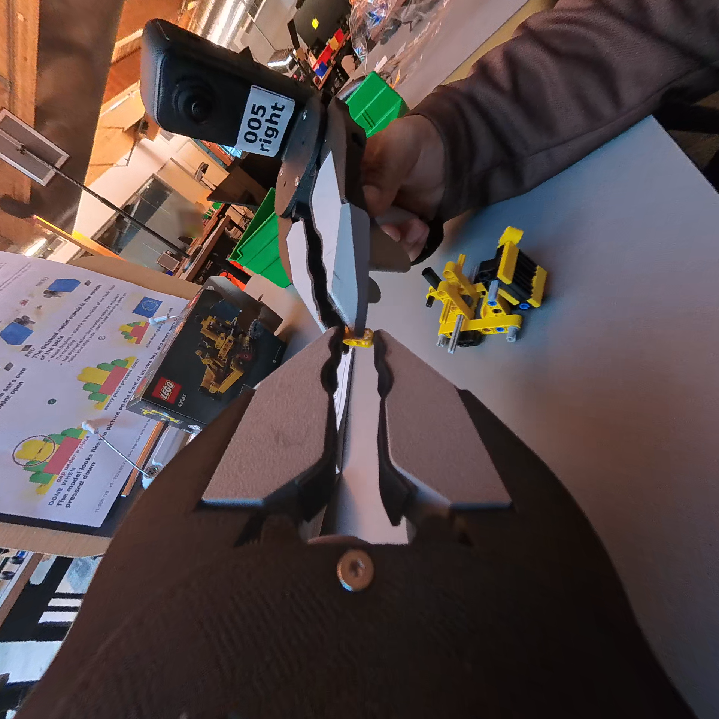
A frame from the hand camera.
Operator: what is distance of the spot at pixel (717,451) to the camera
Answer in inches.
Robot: 4.1 in
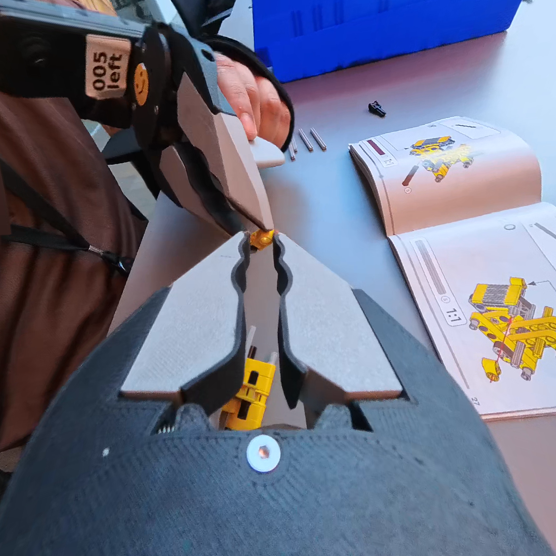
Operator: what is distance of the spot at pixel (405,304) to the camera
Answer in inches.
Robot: 7.3 in
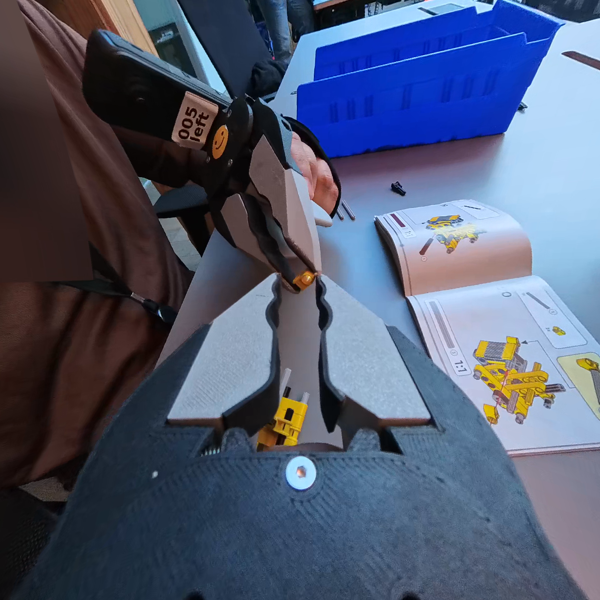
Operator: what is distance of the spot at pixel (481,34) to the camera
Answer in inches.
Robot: 15.6 in
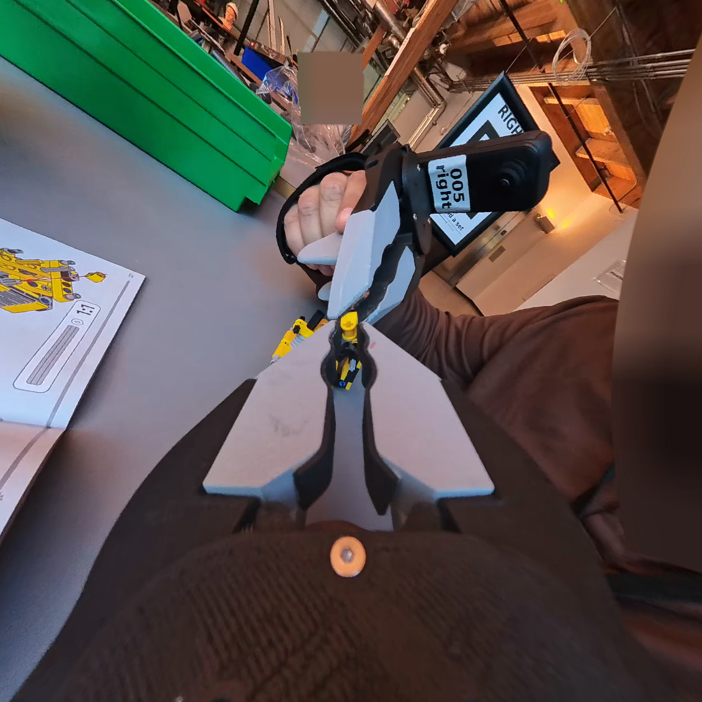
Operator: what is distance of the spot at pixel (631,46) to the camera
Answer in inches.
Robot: 108.0 in
